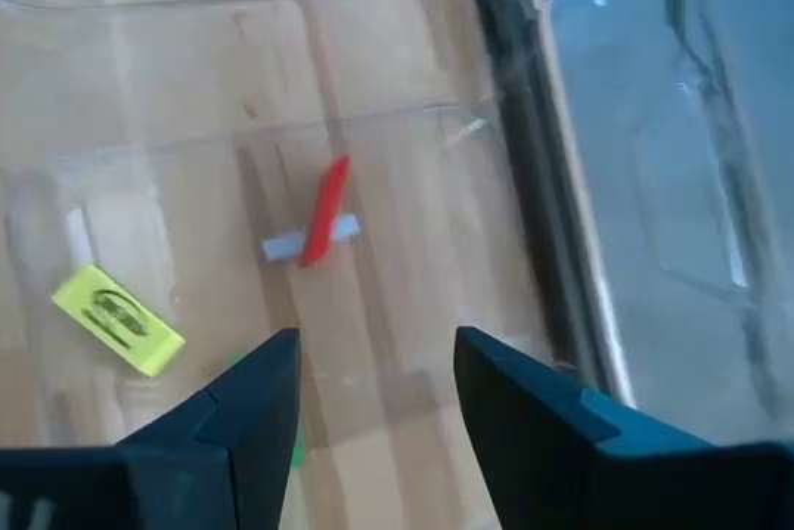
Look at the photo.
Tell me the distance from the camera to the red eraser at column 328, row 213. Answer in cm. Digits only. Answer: 22.3
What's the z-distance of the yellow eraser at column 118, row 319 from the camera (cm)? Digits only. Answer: 19.0
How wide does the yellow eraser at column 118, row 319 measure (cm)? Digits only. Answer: 2.1
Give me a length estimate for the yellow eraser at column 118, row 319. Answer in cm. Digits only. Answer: 5.1
